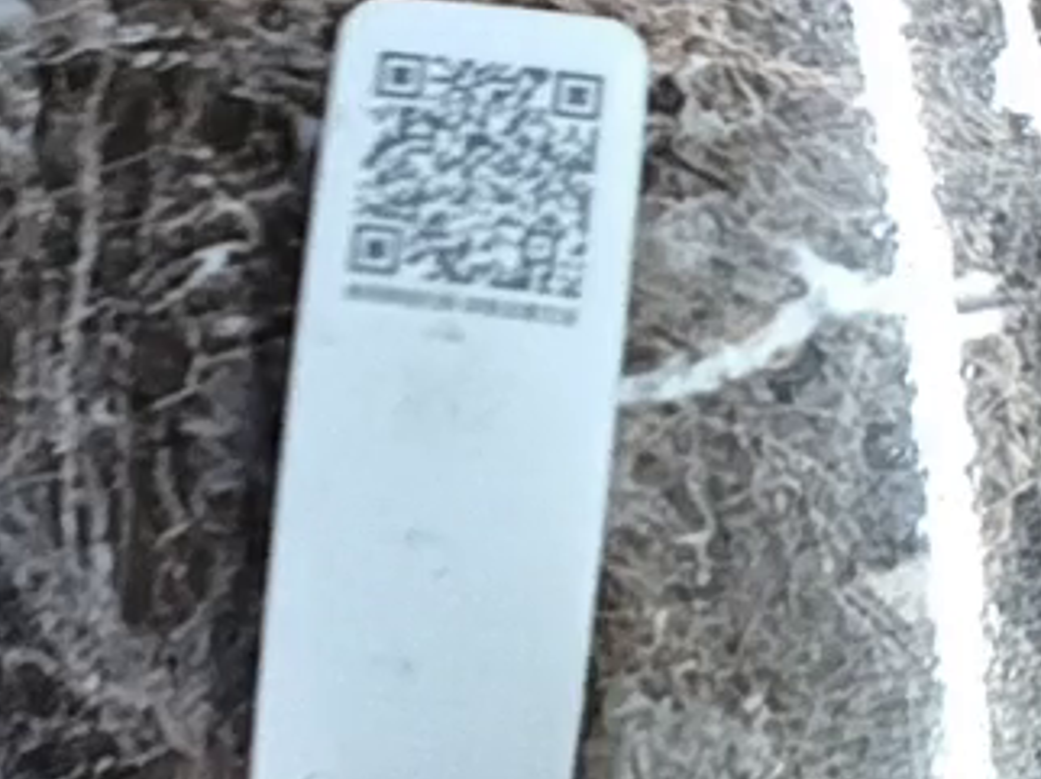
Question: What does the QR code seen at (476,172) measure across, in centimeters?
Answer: 2.5 centimeters

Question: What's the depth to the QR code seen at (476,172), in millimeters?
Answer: 120 millimeters

